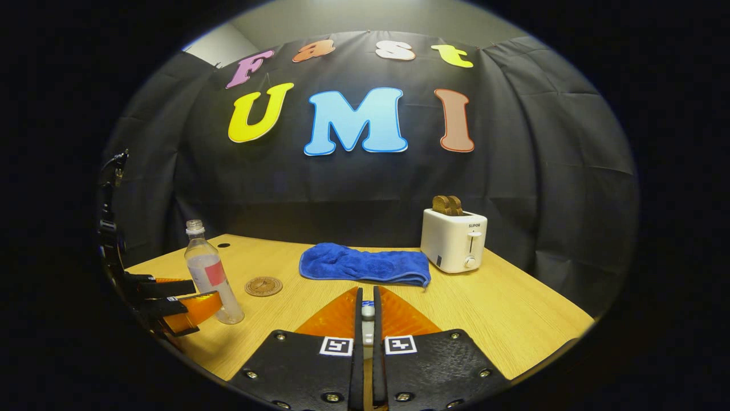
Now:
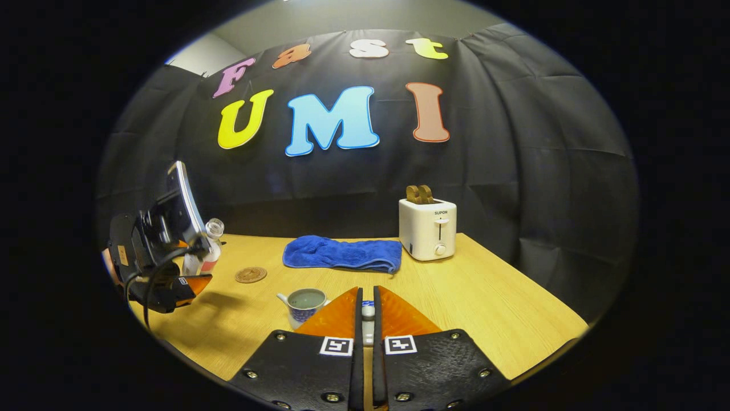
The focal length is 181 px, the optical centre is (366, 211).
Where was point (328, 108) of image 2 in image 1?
[354, 107]
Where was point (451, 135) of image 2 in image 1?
[476, 145]
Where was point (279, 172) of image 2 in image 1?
[295, 171]
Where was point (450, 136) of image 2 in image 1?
[475, 146]
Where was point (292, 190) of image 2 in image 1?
[309, 192]
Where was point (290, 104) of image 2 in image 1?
[311, 99]
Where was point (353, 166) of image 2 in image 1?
[378, 171]
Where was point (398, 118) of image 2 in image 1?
[426, 124]
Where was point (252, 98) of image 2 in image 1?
[269, 90]
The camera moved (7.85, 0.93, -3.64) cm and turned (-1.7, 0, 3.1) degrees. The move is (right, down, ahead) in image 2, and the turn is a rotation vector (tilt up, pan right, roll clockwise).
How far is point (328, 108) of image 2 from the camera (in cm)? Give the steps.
Same point in image 1: (354, 107)
Lens distortion: too large to triangulate
Depth by eye ≈ 59.6 cm
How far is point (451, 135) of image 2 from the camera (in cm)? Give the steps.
Same point in image 1: (476, 145)
Lens distortion: too large to triangulate
Depth by eye ≈ 60.4 cm
